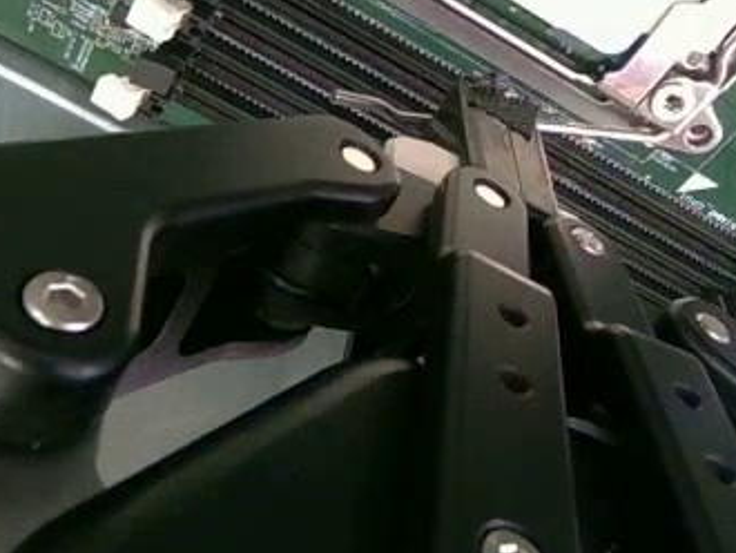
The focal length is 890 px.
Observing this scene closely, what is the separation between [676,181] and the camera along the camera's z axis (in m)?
0.19

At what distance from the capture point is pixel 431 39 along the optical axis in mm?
171

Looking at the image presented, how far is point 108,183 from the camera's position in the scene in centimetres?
8.8

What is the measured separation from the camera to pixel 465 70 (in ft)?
0.57

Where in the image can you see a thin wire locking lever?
(616, 137)

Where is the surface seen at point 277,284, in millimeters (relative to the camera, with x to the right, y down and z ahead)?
(-11, 1, 110)

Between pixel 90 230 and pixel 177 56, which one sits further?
pixel 177 56

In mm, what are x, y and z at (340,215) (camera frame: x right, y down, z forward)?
(-3, -8, 108)

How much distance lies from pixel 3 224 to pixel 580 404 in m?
0.06

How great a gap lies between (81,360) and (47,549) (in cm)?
1.5

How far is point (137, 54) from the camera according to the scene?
6.80 inches

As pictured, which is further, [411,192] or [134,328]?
[411,192]

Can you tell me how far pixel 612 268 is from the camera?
12.1 centimetres

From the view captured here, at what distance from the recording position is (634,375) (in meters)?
0.09

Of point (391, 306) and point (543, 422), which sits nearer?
point (543, 422)

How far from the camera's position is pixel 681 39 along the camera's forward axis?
6.27 inches

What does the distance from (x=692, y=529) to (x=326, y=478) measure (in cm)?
3.2

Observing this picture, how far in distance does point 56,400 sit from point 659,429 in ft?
0.18
